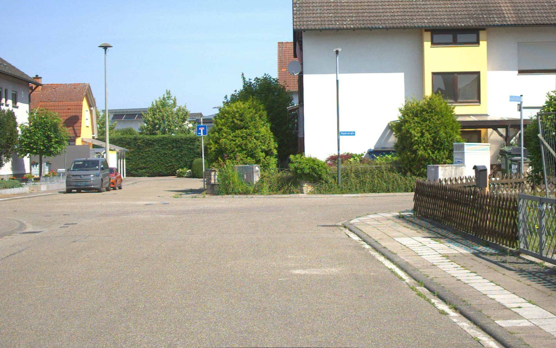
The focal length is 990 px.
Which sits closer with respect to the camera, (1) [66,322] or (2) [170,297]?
(1) [66,322]

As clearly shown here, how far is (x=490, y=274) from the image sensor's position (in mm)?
11942

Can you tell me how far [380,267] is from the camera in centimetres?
1298

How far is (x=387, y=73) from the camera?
4278 centimetres

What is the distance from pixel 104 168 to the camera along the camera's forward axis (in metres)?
53.4

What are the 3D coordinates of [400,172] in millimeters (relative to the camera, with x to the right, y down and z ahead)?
(4484, 54, 35773)

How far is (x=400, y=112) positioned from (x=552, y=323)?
34.5 m

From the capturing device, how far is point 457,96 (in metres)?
42.0

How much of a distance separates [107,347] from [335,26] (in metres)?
35.1

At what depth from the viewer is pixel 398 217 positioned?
70.2ft

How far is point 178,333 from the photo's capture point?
8.20 metres

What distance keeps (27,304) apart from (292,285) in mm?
2993

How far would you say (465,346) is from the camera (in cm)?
774

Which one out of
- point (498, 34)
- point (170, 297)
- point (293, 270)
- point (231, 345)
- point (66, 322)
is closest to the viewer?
point (231, 345)

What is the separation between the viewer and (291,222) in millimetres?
21000

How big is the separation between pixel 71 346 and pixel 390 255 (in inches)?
310

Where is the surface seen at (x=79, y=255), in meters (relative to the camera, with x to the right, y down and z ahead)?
(-2.92, 1.25, 14.76)

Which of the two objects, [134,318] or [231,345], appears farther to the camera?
[134,318]

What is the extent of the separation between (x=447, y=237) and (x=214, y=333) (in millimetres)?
9301

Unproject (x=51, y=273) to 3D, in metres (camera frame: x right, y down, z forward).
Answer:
(-2.84, 1.29, 12.53)

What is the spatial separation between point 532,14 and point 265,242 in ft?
95.3

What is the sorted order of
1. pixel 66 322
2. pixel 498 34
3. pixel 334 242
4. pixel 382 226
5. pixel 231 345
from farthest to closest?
1. pixel 498 34
2. pixel 382 226
3. pixel 334 242
4. pixel 66 322
5. pixel 231 345

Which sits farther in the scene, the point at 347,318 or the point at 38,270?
the point at 38,270
